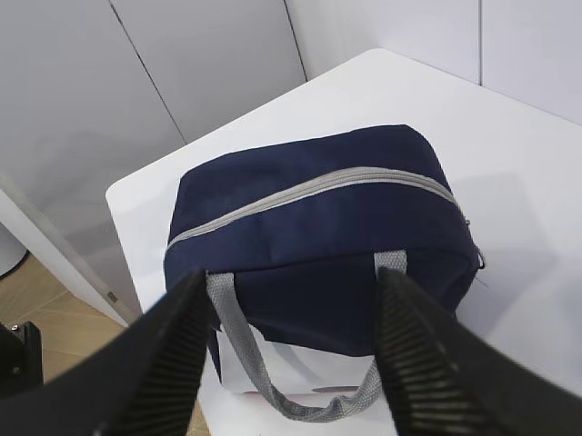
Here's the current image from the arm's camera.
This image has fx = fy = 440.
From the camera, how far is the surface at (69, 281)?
152 centimetres
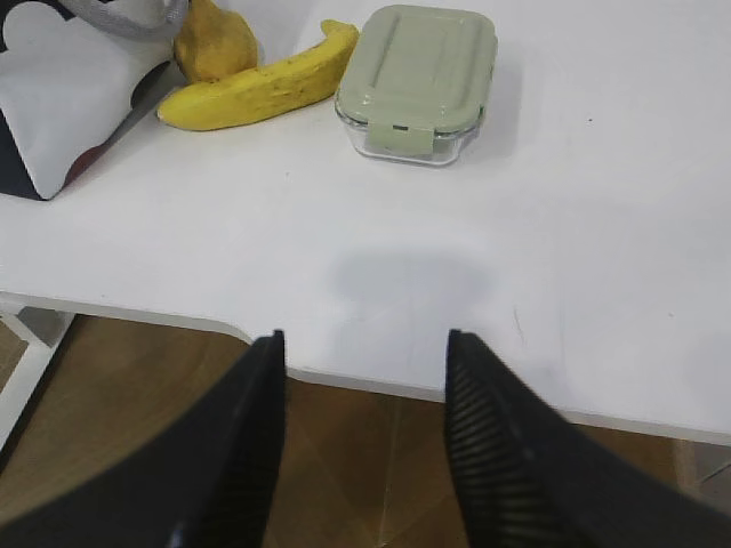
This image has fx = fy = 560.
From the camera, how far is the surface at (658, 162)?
42 centimetres
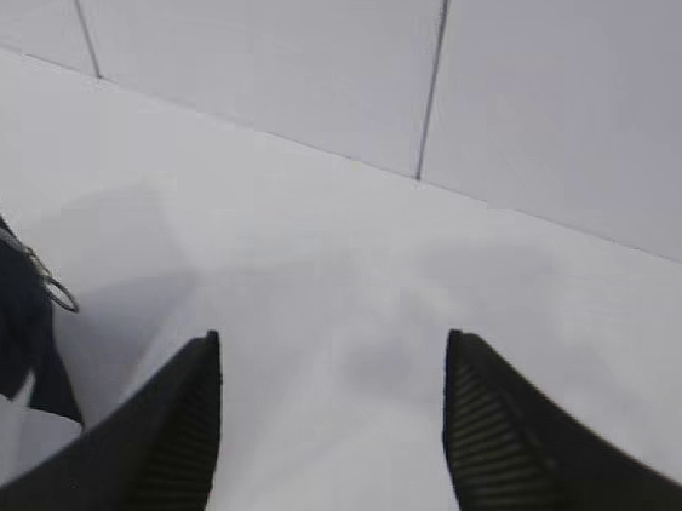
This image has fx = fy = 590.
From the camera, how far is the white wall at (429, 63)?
48 centimetres
